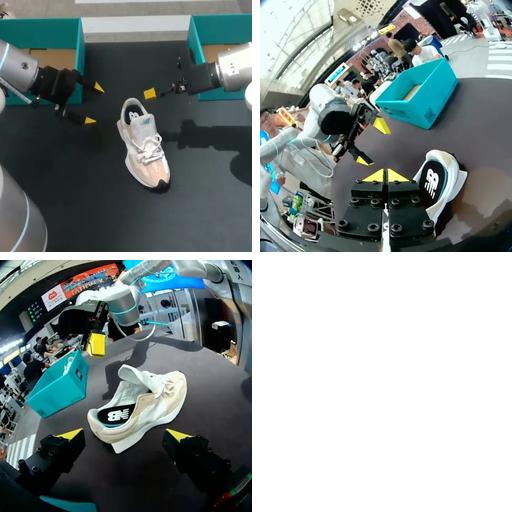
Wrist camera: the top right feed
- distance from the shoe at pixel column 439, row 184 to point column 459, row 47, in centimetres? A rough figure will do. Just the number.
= 435
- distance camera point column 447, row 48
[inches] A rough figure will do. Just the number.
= 118
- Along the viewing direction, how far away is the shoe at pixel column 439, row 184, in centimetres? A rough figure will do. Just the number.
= 17
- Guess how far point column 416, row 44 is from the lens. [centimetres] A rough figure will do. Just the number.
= 117
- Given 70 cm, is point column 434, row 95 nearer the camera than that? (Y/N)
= Y
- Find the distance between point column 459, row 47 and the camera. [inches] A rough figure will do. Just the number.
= 96
